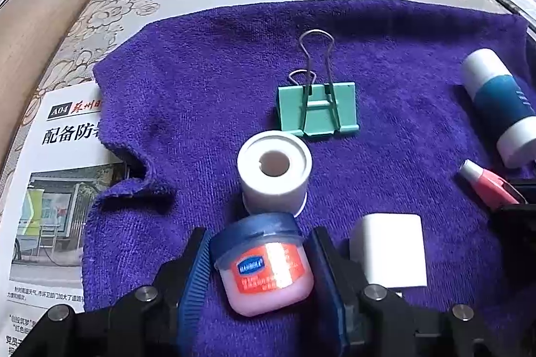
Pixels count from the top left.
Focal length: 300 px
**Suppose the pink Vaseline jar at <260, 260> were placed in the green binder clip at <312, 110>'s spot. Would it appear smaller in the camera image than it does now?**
yes

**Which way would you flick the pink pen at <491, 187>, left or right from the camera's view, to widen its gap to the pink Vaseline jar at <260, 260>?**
right

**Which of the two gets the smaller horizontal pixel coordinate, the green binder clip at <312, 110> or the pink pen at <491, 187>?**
the green binder clip

